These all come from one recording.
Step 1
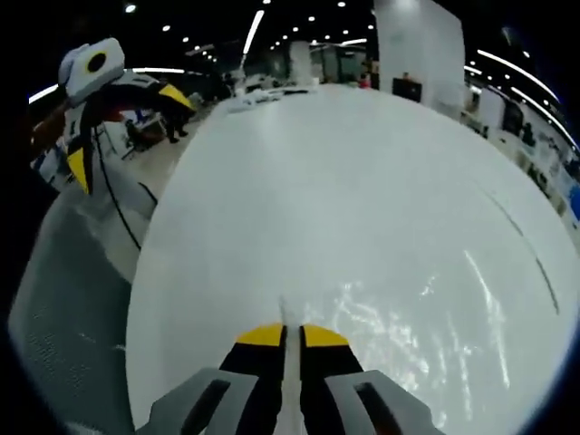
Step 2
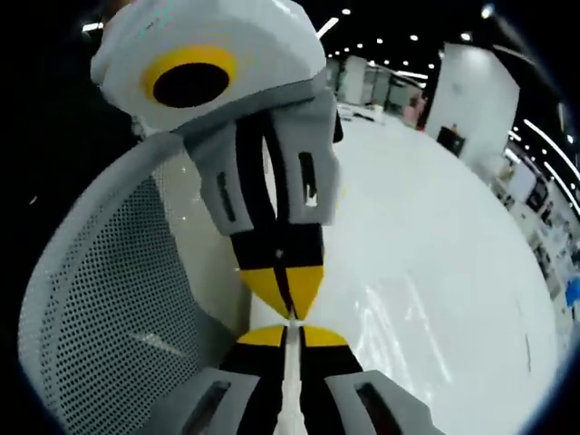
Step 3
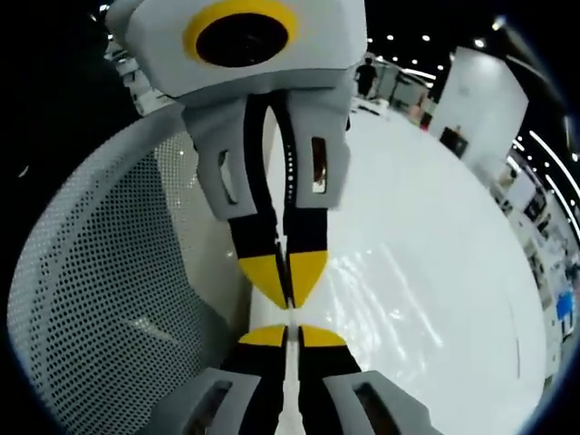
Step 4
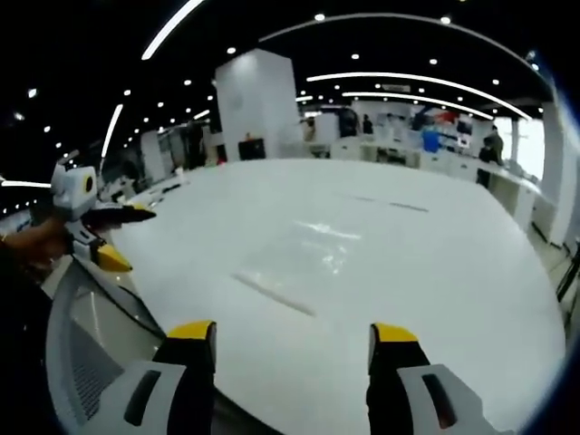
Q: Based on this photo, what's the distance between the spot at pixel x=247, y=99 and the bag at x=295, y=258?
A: 294.5 centimetres.
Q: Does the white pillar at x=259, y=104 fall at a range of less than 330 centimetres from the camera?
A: Yes.
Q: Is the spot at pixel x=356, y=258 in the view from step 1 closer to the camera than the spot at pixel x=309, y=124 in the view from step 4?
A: Yes.
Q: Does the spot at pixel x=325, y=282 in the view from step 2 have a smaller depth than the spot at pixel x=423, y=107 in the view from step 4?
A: Yes.
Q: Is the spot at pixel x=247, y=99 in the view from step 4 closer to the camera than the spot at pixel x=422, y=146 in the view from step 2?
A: No.
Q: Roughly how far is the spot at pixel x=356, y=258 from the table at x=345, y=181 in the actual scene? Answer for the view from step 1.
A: 12.5 centimetres.
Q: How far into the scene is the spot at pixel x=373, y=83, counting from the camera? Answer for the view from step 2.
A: 377.6 centimetres.
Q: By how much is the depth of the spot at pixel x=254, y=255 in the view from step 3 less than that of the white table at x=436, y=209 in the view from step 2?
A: 24.0 centimetres.
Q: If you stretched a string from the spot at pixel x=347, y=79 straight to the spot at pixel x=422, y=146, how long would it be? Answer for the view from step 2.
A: 497.6 centimetres.
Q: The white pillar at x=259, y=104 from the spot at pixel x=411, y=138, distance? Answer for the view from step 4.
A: 218.3 centimetres.
